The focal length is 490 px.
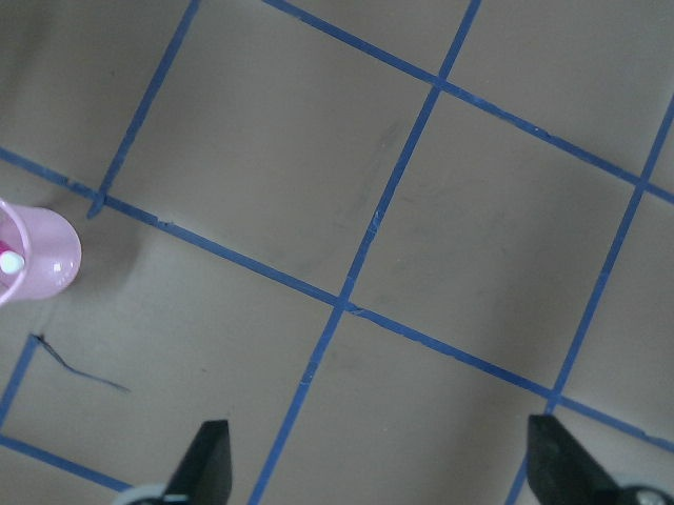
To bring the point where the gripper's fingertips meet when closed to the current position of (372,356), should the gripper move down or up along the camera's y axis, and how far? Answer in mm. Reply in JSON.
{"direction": "down", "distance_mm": 44}

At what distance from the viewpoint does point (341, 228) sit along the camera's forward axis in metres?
0.477

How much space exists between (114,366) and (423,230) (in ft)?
1.054

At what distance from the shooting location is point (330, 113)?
1.560 ft

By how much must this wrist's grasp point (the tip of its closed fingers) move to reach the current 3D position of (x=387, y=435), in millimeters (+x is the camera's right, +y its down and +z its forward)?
(35, 121, 320)

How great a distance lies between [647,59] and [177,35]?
1.562 ft

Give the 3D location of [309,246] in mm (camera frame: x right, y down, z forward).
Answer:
(-29, -6, 474)

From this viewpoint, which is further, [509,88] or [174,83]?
[509,88]

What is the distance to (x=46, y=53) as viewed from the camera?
0.450 m

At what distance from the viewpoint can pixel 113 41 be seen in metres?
0.456

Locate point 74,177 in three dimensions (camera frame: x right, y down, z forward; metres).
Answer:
(-0.245, -0.070, 0.453)

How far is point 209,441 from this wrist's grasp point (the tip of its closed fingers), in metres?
0.055

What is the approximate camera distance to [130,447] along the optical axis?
0.457 m

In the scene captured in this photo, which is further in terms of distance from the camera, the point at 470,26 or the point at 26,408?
the point at 470,26

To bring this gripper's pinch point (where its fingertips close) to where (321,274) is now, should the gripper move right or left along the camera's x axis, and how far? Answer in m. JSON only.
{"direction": "left", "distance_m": 0.029}

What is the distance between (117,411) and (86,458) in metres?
0.051

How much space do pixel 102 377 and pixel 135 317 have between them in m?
0.063

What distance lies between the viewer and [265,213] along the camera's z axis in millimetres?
469

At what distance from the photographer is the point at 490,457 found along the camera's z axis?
490 millimetres

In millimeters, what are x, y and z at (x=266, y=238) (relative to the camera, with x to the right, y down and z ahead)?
(-69, -14, 470)

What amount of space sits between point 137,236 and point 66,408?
17.2cm

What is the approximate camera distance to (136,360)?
0.458m

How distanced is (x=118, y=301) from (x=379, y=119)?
0.303 m

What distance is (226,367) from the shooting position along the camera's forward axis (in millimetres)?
466
